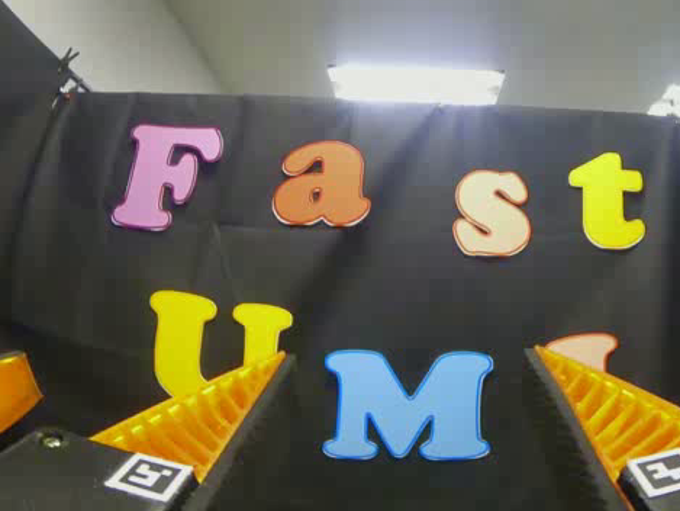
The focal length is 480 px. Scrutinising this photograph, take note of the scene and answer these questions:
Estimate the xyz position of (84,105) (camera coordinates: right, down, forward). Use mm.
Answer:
(-808, -463, 1216)

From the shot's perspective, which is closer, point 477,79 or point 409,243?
point 409,243

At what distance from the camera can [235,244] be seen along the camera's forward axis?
1.018 meters

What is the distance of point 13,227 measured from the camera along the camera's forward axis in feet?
3.418

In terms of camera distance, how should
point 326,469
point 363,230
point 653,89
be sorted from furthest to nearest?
point 653,89 → point 363,230 → point 326,469

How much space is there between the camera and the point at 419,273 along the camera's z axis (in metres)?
0.973

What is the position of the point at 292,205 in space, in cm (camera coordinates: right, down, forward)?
(-10.8, -12.5, 104.8)

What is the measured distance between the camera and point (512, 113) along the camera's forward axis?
1108mm

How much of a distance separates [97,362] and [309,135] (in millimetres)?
801

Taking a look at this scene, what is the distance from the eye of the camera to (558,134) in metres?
1.071

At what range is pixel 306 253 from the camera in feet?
3.283

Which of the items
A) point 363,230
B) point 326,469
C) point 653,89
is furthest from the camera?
point 653,89

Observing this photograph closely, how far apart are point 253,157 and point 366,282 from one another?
44.2 cm

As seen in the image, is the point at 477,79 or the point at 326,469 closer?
the point at 326,469

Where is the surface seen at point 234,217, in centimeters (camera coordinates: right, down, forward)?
(-24.1, -9.1, 104.5)

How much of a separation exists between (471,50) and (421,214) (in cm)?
223.3

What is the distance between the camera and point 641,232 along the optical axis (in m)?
0.940

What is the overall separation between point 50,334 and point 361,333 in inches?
28.77

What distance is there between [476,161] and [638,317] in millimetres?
571

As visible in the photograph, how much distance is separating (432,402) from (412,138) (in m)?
0.694

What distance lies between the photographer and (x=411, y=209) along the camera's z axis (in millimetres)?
1028

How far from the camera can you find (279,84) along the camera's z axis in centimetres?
340.2

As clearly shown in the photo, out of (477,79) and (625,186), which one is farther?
(477,79)
